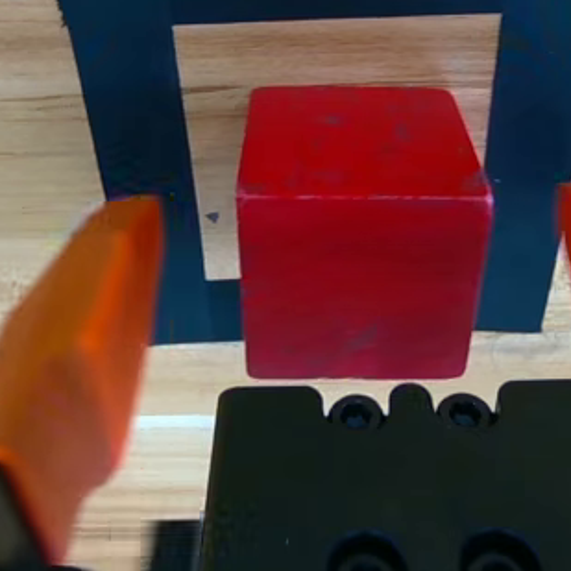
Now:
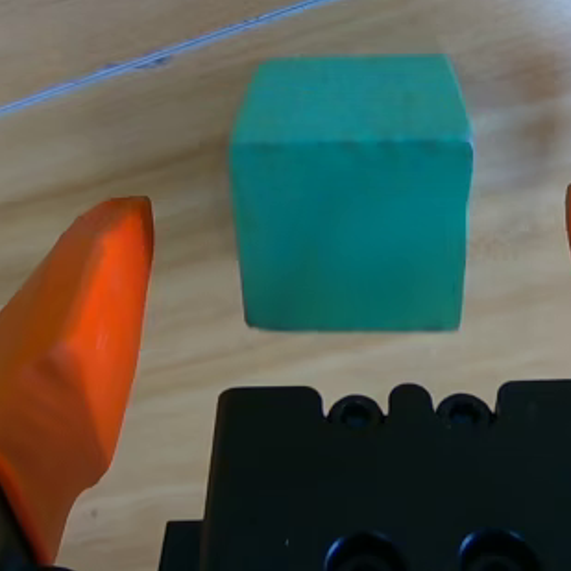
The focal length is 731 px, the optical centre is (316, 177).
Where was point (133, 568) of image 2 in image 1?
out of view
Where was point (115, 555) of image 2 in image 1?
out of view
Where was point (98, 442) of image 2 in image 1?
on the gripper
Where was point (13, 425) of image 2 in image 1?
on the gripper
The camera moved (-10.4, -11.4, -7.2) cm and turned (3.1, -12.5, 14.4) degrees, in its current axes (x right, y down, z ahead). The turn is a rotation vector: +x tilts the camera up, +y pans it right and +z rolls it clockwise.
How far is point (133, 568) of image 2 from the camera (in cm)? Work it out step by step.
Same point in image 1: out of view, so can't triangulate
Estimated depth ≈ 24.4 cm
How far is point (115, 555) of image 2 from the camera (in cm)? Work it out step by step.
Same point in image 1: out of view, so can't triangulate
Estimated depth ≈ 24.1 cm
